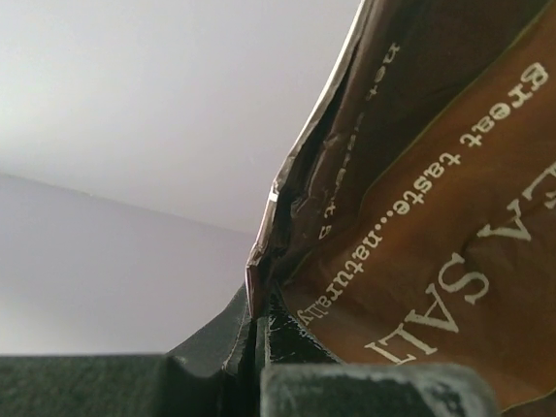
Give the range difference of the spot at pixel <445, 334> relative to the spot at pixel <255, 346>. Measure in centimeters.
Answer:
8.7
Give the range difference of the spot at pixel <184, 124> relative to the spot at pixel <506, 364>. Measure in centimeters.
Answer:
30.8
What's the depth of the spot at pixel <259, 142> in this frame? Measure in centimeters.
Answer:
50.1
